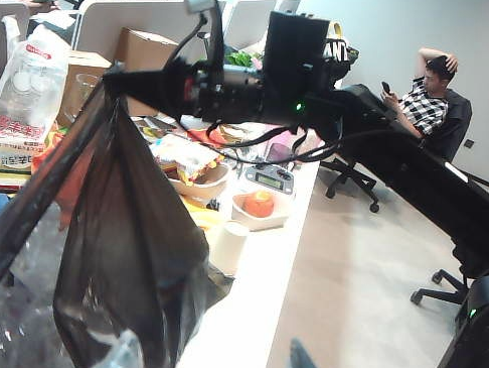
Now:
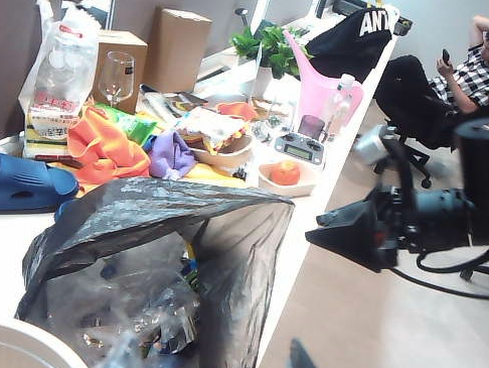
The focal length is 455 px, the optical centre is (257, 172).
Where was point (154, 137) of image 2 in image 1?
hidden
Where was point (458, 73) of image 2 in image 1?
[403, 102]
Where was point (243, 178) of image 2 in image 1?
[217, 209]
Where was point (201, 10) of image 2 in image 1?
[167, 33]
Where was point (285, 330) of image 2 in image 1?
hidden
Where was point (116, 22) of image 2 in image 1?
[82, 43]
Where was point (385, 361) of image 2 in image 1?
out of view
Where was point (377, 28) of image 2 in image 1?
[337, 59]
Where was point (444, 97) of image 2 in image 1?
hidden
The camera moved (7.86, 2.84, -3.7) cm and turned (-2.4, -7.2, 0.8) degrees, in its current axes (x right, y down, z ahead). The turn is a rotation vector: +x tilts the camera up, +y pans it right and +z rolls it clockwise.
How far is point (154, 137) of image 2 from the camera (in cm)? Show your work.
Same point in image 1: hidden, so can't triangulate
Estimated depth ~ 108.1 cm
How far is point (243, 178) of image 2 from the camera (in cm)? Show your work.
Same point in image 1: (217, 209)
Lens distortion: small
Without the rotation = (217, 209) rotated by (2.4, 7.2, -0.8) degrees = (275, 190)
Disparity in x = 275 - 243 = 32 px
Pixels from centre = 275 - 257 = 18 px
Depth = (focal length * move right - pixels from centre * move ahead) / disparity = (455 * 7.86 - 18 * (-3.7)) / 32 = (3576.3 - (-66.6)) / 32 = 3642.9 / 32 = 113.8 cm
